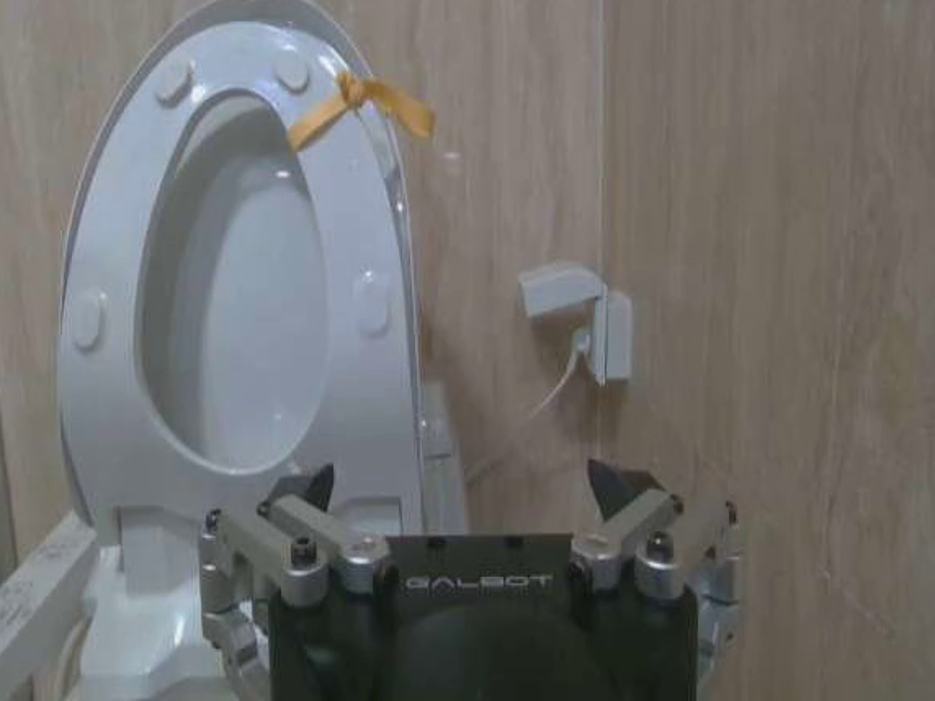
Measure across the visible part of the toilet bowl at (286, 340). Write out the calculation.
Actual size ≈ 36.4 cm
Edge pixels: (58, 357), (415, 332)
Size in pixels = √((415 - 58)² + (357 - 332)²) = 358 px
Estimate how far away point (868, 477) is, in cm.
33.9
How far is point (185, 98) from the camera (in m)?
0.551
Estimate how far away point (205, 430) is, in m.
0.611
